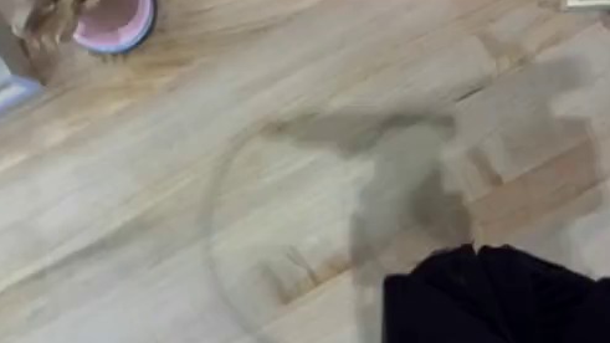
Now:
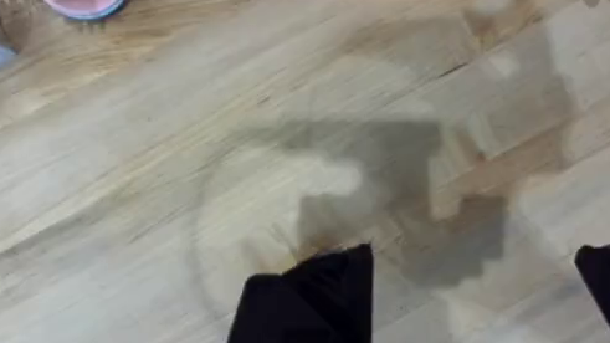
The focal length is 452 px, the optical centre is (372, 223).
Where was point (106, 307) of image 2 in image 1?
[130, 329]
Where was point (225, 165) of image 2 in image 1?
[244, 191]
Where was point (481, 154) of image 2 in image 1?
[498, 177]
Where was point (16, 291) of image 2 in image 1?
[45, 313]
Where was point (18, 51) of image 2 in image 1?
[45, 84]
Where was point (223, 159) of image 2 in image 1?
[242, 184]
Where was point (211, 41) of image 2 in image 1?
[231, 69]
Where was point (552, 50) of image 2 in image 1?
[569, 72]
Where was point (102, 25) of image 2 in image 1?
[125, 57]
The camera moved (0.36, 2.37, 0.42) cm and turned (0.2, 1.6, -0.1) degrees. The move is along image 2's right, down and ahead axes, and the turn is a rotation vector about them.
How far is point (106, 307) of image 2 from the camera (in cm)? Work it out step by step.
In image 1: (130, 329)
Lens distortion: small
Without the rotation = (130, 329) rotated by (-0.2, -1.6, 0.1) degrees = (113, 332)
Shift in y = 332 - 307 = 25 px
Pixels from centre = 332 - 223 = 109 px
Depth = (focal length × move down - pixels from centre × move ahead) / shift = (452 × 2.37 - 109 × 0.42) / 25 = (1071.24 - 45.78) / 25 = 1025.46 / 25 = 41.0 cm
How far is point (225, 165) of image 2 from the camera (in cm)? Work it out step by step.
In image 1: (244, 191)
Lens distortion: small
Without the rotation = (244, 191) rotated by (-0.2, -1.6, 0.1) degrees = (230, 192)
Shift in y = 192 - 165 = 27 px
Pixels from centre = 192 - 223 = -31 px
Depth = (focal length × move down - pixels from centre × move ahead) / shift = (452 × 2.37 - (-31) × 0.42) / 27 = (1071.24 - (-13.02)) / 27 = 1084.26 / 27 = 40.2 cm
